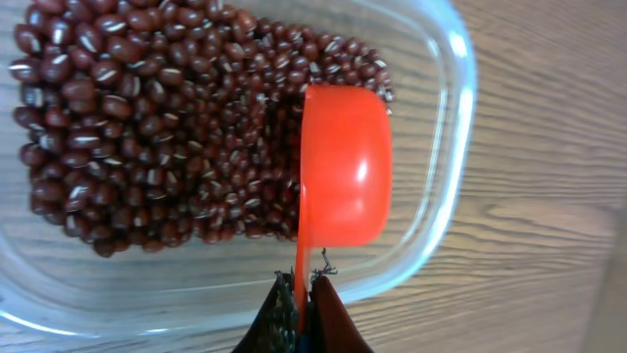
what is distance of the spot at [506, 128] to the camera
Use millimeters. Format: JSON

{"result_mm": 250}

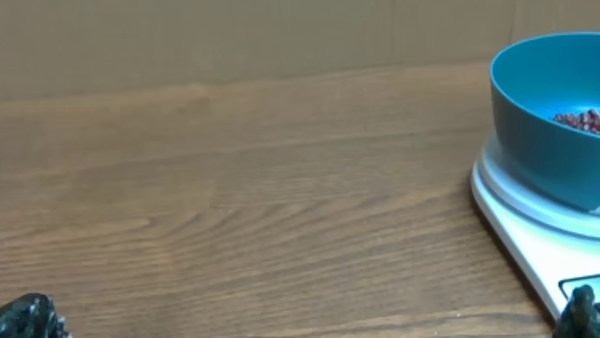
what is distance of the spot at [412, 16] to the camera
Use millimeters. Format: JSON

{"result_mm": 589}

